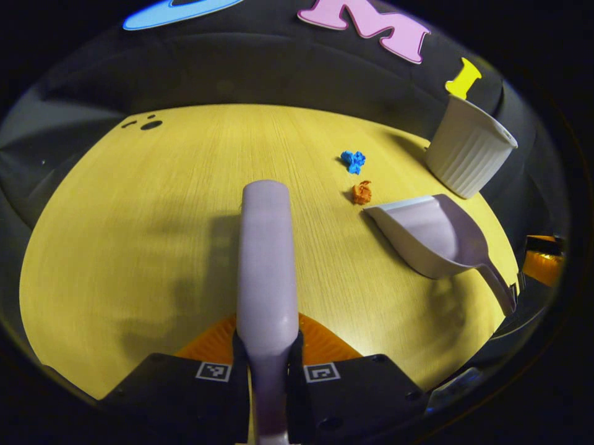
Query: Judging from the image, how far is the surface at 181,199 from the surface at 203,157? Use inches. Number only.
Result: 4.0
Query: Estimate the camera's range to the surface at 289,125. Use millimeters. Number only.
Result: 389
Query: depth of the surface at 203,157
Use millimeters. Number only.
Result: 260
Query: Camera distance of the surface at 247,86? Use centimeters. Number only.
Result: 38.1
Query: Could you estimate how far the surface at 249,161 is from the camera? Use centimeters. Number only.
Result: 27.3
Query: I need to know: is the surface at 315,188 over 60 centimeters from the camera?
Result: no
